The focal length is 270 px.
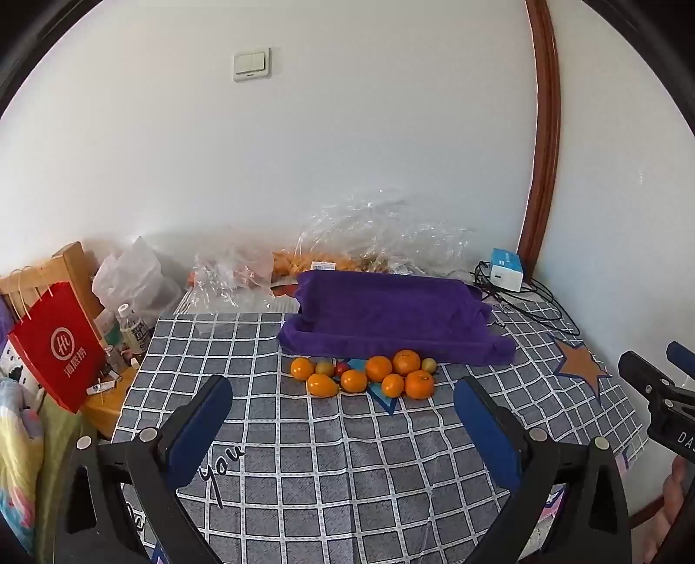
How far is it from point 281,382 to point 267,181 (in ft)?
1.51

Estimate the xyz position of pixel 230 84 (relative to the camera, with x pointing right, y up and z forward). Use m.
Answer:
(-0.260, 0.497, 0.418)

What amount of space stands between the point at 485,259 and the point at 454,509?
710mm

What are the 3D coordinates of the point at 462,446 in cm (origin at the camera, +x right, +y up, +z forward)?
(14.7, -18.0, 27.1)

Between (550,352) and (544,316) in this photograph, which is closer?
(550,352)

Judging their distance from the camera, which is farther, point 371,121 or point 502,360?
point 371,121

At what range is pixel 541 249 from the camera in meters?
0.65

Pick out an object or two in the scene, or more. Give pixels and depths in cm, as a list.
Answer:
- purple towel (391, 313): 49.7 cm
- worktop (329, 455): 26.8 cm
- fruits (369, 372): 36.1 cm

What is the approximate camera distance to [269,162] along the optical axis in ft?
1.79

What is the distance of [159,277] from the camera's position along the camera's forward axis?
555 millimetres

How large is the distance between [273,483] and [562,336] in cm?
60.5

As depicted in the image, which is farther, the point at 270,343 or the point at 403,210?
the point at 403,210

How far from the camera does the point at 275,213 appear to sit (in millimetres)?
613

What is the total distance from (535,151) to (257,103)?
0.77 m

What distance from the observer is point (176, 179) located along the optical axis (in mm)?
527

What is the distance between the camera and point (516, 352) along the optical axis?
0.40 metres

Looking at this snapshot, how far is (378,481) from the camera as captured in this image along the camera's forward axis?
24.1 centimetres

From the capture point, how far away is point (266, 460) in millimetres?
257
